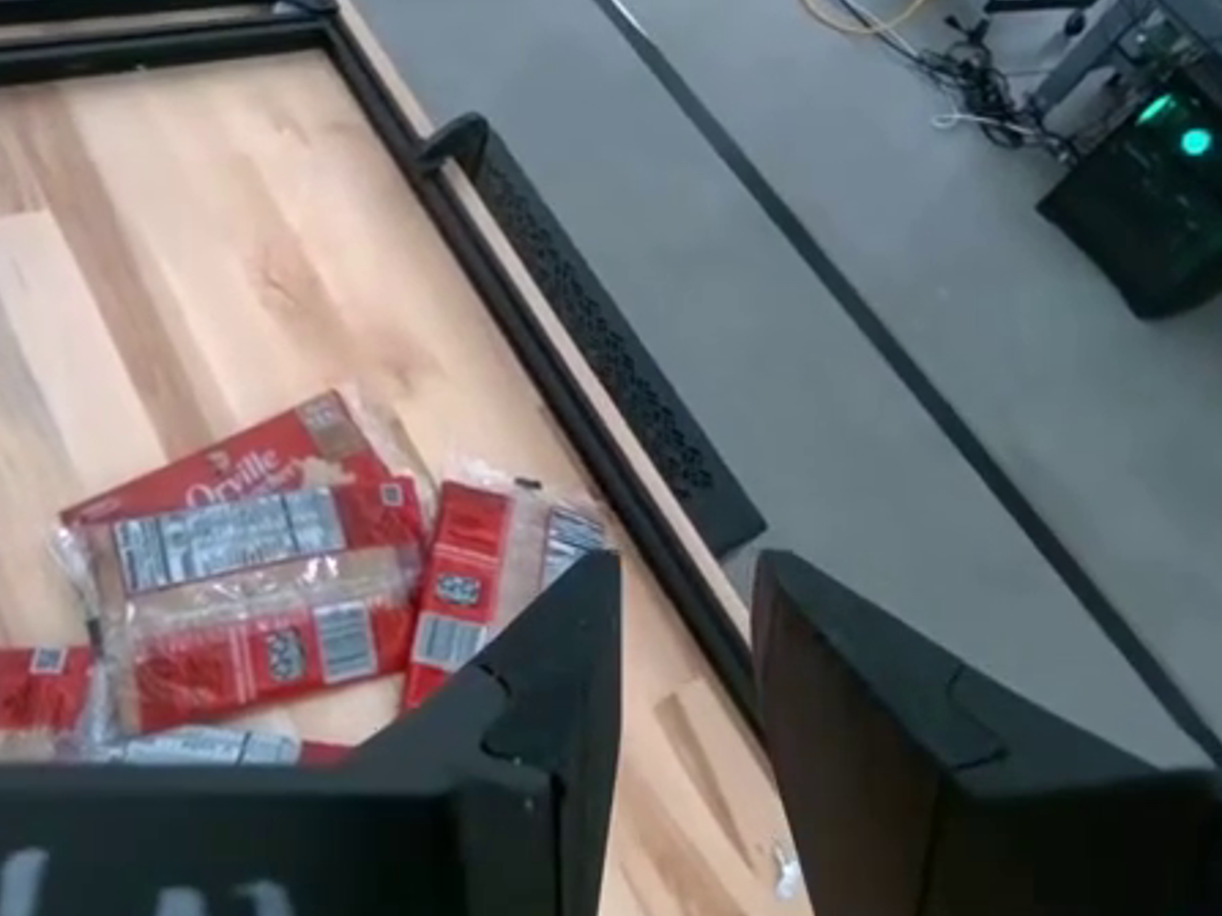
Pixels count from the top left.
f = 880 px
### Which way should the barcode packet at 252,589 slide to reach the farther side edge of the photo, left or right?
right

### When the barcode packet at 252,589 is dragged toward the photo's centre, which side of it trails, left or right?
left

